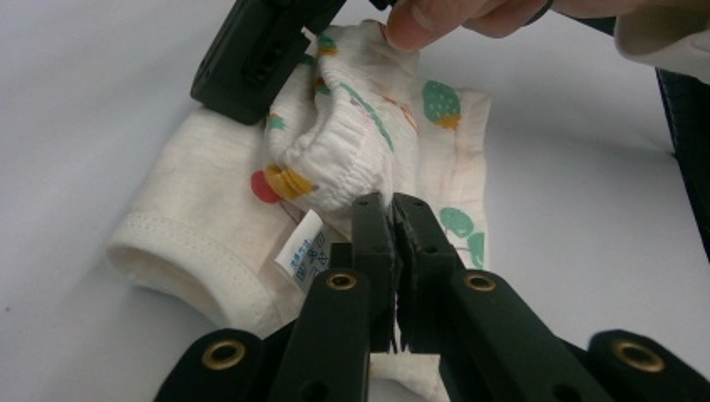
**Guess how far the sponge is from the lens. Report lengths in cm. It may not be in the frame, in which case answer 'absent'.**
absent

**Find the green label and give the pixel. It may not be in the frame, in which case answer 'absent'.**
absent

**Give the pixel coordinates of the care label. It may not be in the frame, in which case answer 'absent'.**
x=302, y=252

**How far back from the lens is the spot at x=468, y=97 (cm)?**
It's 20.5 centimetres away.

